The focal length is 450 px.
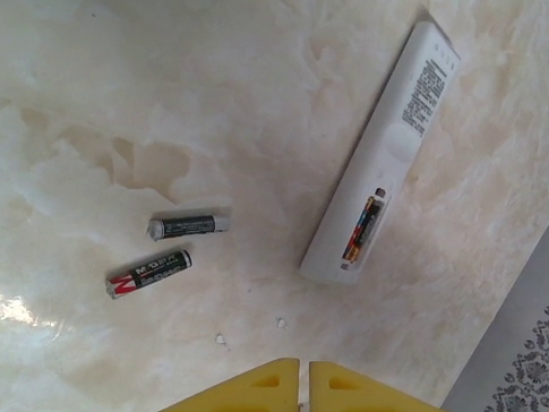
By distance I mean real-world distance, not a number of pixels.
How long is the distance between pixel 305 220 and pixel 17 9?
187mm

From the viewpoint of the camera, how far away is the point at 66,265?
0.673 ft

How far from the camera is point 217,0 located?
0.660 ft

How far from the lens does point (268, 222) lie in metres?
0.27

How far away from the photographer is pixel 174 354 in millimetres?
266

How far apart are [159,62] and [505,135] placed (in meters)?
0.36

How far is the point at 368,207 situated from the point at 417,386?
0.34 m

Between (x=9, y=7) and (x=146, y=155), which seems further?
(x=146, y=155)

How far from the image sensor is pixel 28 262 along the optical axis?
7.64 inches

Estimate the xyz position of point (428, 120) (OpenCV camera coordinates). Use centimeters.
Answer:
(10.6, -5.9, 30.3)

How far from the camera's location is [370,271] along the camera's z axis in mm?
365

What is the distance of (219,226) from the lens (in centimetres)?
23.9

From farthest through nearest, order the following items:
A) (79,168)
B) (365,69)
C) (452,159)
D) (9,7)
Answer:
(452,159) > (365,69) > (79,168) > (9,7)

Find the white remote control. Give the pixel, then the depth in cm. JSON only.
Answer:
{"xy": [392, 159], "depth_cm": 29.3}

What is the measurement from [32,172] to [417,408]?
0.561 feet

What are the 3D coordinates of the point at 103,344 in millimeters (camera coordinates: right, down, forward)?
(-88, 72, 233)

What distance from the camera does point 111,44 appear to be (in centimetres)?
18.2
